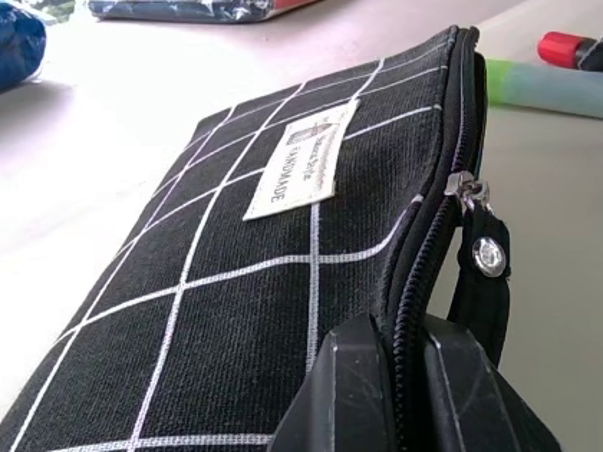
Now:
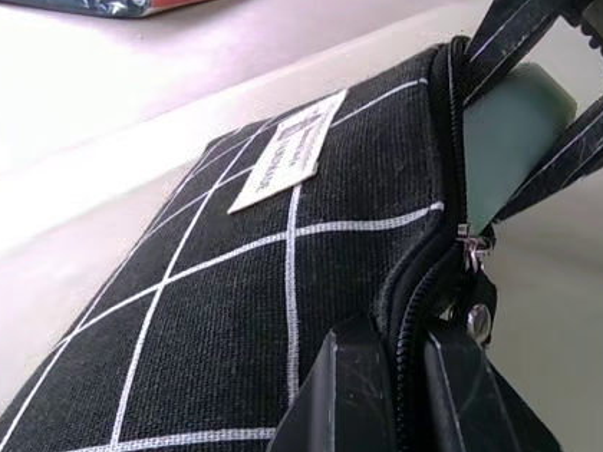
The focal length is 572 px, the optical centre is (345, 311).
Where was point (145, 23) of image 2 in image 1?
[268, 26]
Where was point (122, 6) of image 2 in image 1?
[246, 11]
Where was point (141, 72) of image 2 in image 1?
[261, 74]
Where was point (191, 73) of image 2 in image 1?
[310, 72]
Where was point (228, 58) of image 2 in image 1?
[347, 53]
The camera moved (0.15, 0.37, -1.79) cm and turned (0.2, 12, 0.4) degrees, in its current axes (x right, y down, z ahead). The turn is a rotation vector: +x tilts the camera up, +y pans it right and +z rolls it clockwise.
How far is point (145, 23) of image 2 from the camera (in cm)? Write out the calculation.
Same point in image 1: (268, 26)
Lens distortion: small
Corrected for the turn = (268, 26) rotated by (-0.2, -12, -0.4) degrees = (139, 15)
Disparity in y = 15 − 23 = -8 px, too small to triangulate
Depth ≈ 43.0 cm
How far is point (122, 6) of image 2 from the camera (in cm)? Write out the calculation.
Same point in image 1: (246, 11)
Lens distortion: too large to triangulate
Depth ≈ 41.8 cm
